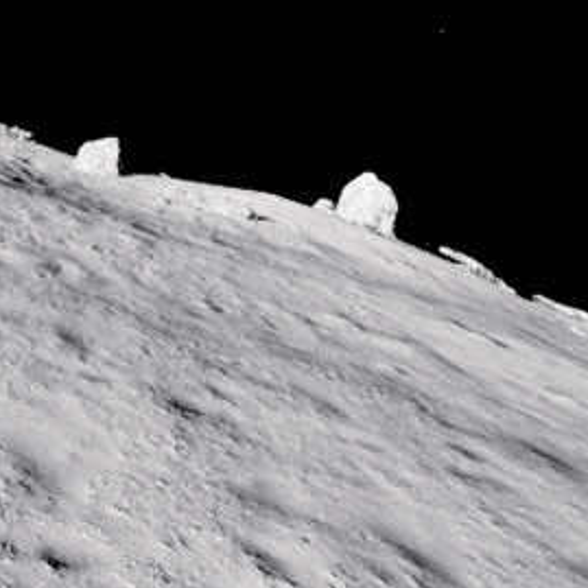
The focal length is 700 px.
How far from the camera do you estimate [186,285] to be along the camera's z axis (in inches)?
664

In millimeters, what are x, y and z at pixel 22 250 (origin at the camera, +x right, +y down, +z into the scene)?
(-6109, -981, 14911)

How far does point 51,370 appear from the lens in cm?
907

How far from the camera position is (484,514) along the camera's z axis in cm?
947

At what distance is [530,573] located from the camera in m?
8.29

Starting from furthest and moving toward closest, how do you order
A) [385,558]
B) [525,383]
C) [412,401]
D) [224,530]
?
[525,383]
[412,401]
[385,558]
[224,530]

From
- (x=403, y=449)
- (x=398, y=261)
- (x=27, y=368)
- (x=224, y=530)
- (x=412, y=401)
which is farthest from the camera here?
(x=398, y=261)

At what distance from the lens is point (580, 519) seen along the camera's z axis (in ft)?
34.3

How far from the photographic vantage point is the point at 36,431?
729 centimetres

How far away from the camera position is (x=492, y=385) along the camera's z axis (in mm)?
16787

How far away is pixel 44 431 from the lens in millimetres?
7366

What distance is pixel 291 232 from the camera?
33.2m

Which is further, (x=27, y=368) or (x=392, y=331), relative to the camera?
(x=392, y=331)

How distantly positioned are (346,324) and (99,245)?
266 inches

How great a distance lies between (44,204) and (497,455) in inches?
628

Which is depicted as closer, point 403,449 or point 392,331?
point 403,449

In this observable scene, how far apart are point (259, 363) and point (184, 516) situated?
19.4ft

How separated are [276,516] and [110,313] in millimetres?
6319

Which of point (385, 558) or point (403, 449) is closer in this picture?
point (385, 558)

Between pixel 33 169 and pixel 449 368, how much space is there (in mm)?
25616

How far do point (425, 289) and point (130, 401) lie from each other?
2172 cm

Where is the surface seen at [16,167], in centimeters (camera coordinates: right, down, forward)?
(-1366, -623, 3252)

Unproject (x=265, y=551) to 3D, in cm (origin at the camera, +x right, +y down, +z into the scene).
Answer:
(-31, 245, 670)
